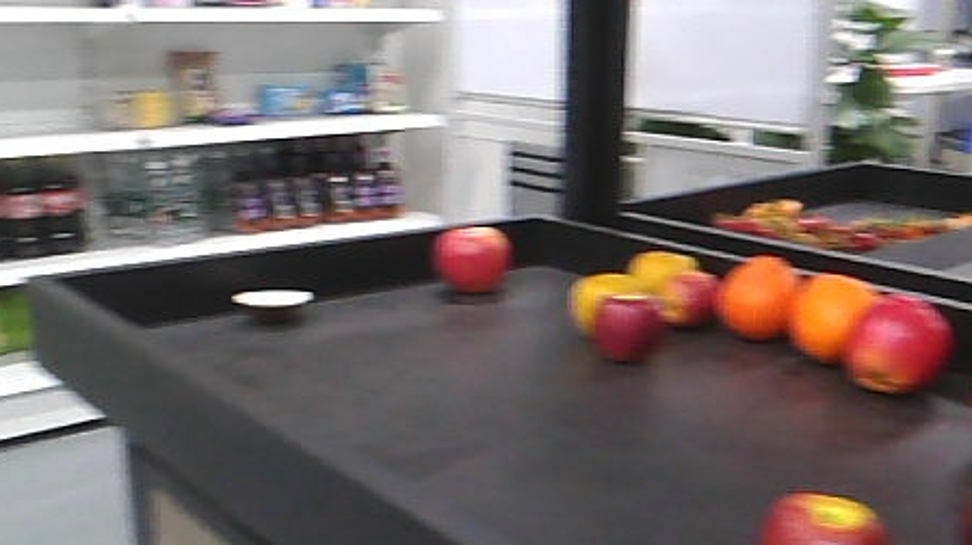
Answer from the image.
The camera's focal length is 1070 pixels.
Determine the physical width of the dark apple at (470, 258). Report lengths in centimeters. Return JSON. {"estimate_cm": 9.9}
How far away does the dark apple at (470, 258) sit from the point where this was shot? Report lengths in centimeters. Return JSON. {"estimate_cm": 138.2}
